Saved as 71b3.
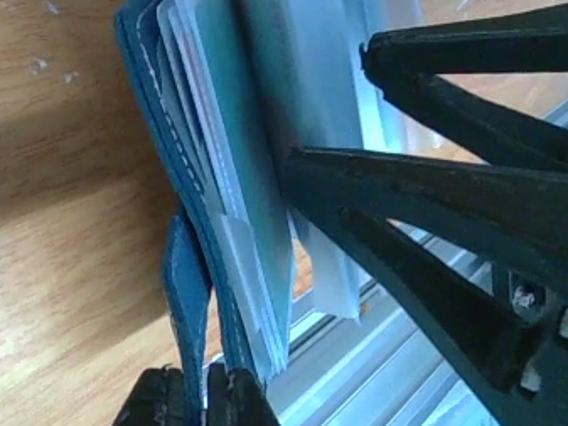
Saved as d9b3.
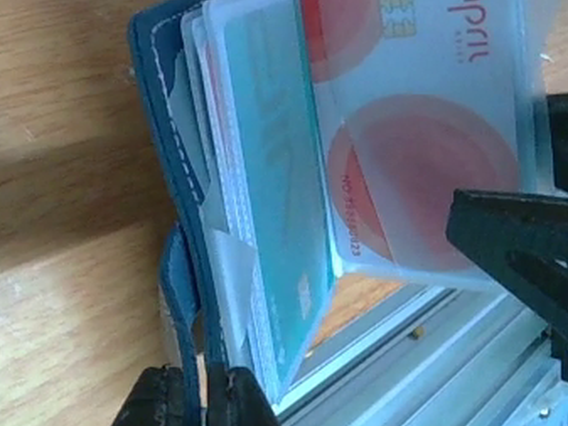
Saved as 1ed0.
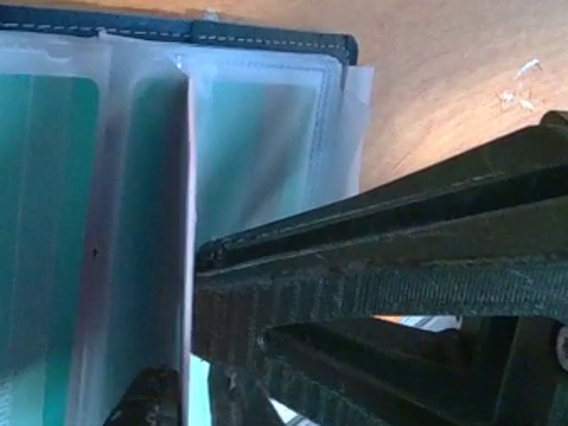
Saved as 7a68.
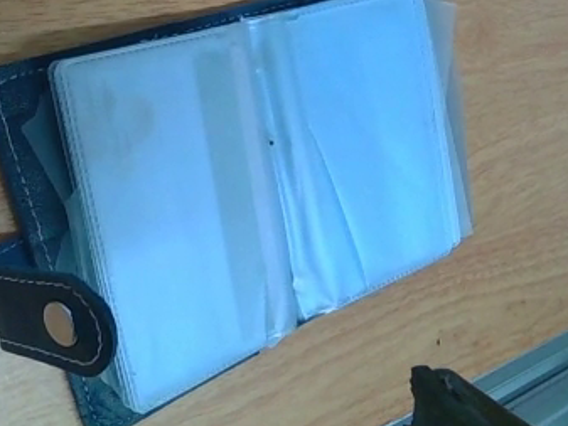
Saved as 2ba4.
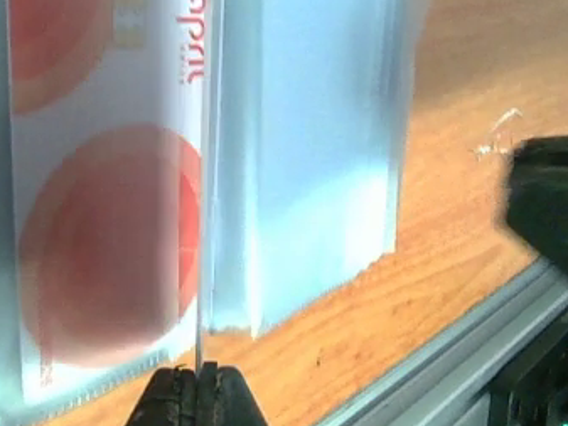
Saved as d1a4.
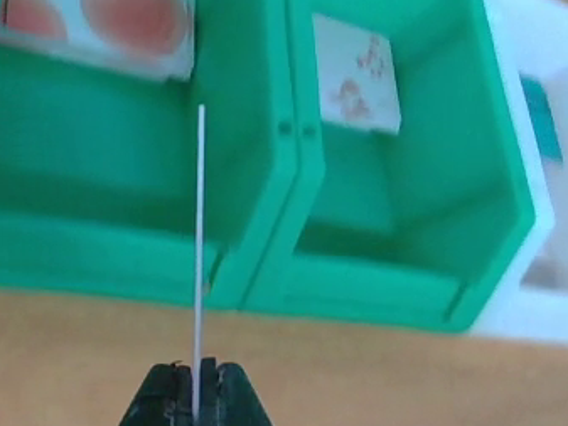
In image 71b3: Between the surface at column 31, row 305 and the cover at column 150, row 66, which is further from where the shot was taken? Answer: surface at column 31, row 305
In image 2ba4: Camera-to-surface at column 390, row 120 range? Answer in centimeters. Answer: 20.0
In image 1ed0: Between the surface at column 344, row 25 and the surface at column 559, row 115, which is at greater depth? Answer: surface at column 344, row 25
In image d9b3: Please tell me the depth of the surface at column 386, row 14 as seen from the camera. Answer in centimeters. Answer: 16.7
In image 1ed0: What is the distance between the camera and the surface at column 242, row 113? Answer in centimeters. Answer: 14.5
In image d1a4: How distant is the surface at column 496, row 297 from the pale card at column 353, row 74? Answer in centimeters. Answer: 13.2
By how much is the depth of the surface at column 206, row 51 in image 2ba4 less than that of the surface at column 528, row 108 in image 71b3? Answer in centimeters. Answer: 26.3
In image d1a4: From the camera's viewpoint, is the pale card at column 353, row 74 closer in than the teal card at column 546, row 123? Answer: yep
